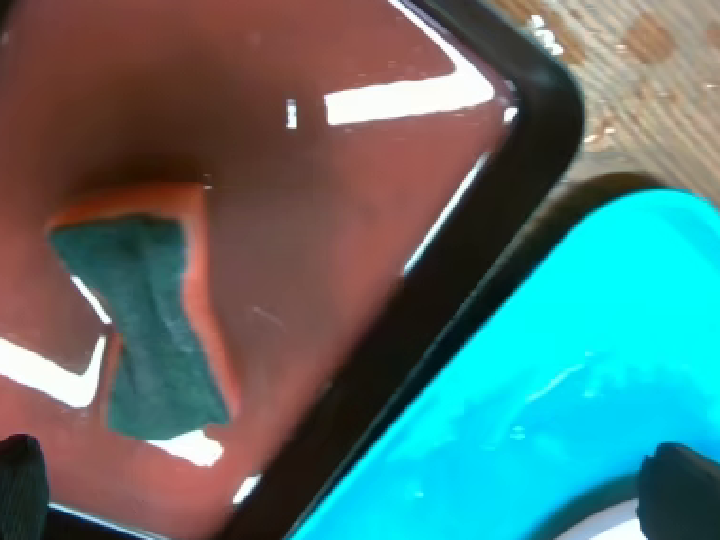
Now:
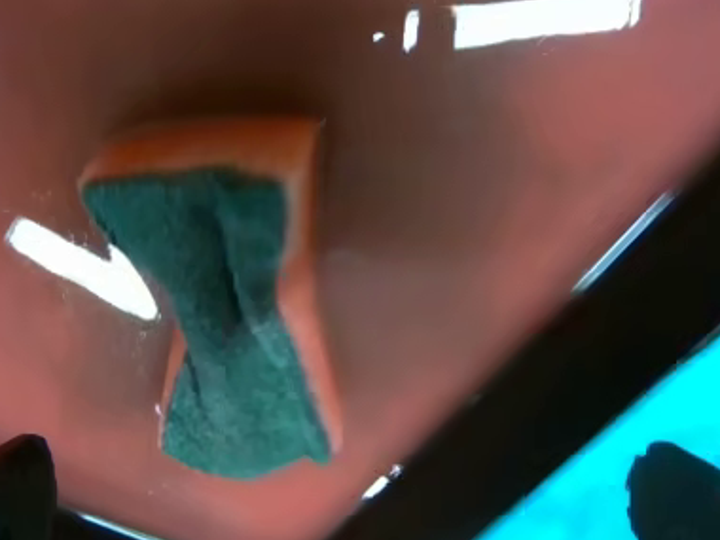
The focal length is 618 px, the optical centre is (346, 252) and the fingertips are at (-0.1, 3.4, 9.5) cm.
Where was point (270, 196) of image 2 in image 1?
[173, 230]
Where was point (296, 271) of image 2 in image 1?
[195, 284]
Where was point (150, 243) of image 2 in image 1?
[95, 266]
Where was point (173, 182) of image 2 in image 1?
[109, 225]
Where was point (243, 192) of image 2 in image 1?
[156, 228]
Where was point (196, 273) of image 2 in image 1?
[127, 285]
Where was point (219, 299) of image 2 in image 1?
[143, 303]
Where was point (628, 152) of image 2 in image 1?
[410, 195]
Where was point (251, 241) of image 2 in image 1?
[162, 262]
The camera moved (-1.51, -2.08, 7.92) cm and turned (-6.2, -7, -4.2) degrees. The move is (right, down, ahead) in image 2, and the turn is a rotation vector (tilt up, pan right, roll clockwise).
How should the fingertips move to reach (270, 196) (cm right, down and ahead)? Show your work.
In image 1: (173, 230)
Lens distortion: small
With the camera's turn undone = (173, 230) rotated by (6.2, 7, 4.2) degrees = (255, 154)
Parallax in y = 154 - 196 = -42 px
Pixels from centre = 154 - 252 = -98 px
Depth = (focal length · move down - pixels from centre · move ahead) / parallax = (618 · (-2.08) - (-98) · 7.92) / (-42) = (-1285.44 - (-776.16)) / (-42) = -509.28 / (-42) = 12.1 cm
Right of the camera = (x - centre x) · depth / focal length = (270 - 346) · 12.1 / 618 = -1.5 cm
Down from the camera = (y - centre y) · depth / focal length = (196 - 252) · 12.1 / 618 = -1.1 cm
Offset = (right, down, depth) - fingertips = (-1.5, -1.1, 12.1) - (-0.1, 3.4, 9.5) = (-1.4, -4.5, 2.6) cm
Is that point where the fingertips would close? no
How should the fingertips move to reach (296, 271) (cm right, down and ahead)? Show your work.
In image 1: (195, 284)
Lens distortion: small
With the camera's turn undone = (195, 284) rotated by (6.2, 7, 4.2) degrees = (273, 209)
Parallax in y = 209 - 271 = -62 px
Pixels from centre = 209 - 252 = -43 px
Depth = (focal length · move down - pixels from centre · move ahead) / parallax = (618 · (-2.08) - (-43) · 7.92) / (-62) = (-1285.44 - (-340.56)) / (-62) = -944.88 / (-62) = 15.2 cm
Right of the camera = (x - centre x) · depth / focal length = (296 - 346) · 15.2 / 618 = -1.2 cm
Down from the camera = (y - centre y) · depth / focal length = (271 - 252) · 15.2 / 618 = 0.5 cm
Offset = (right, down, depth) - fingertips = (-1.2, 0.5, 15.2) - (-0.1, 3.4, 9.5) = (-1.1, -2.9, 5.7) cm
Is that point where the fingertips would close? no
